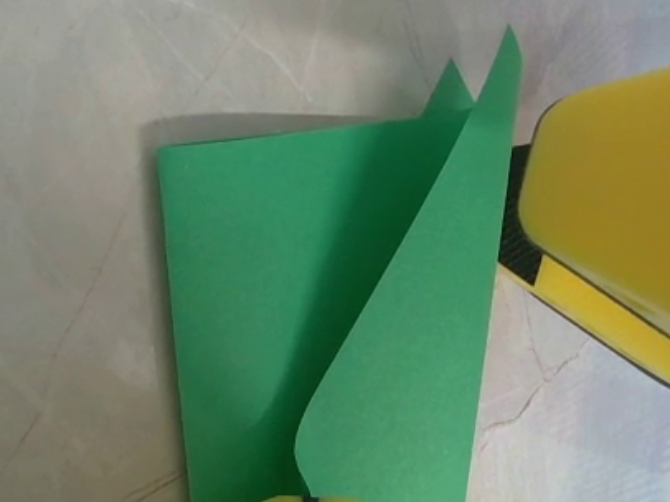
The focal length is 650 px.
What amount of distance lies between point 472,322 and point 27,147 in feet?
0.256

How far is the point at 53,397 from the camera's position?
0.232ft

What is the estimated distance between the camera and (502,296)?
152 millimetres

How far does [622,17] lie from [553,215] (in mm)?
142

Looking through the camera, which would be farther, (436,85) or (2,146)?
(436,85)

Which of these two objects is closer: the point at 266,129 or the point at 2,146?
the point at 2,146

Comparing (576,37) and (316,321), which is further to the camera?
(576,37)

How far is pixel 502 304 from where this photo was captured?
0.501ft

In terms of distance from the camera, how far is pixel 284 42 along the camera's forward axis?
0.297 feet

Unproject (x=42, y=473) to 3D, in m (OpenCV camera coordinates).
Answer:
(-0.033, 0.025, 0.071)

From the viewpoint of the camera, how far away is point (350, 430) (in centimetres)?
10.0

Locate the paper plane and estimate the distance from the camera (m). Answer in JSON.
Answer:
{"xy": [416, 337], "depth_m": 0.106}

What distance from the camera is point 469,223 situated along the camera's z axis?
111 mm

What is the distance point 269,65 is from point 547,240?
0.145 ft

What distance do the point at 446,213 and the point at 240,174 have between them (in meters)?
0.038

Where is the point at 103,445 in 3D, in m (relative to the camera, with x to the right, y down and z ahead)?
(-0.028, 0.024, 0.076)

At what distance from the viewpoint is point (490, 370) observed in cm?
15.3

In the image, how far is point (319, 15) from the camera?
9.5cm
